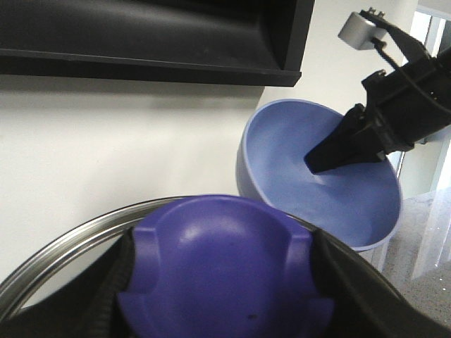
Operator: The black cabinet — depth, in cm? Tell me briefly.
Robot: I'd say 50.4 cm.
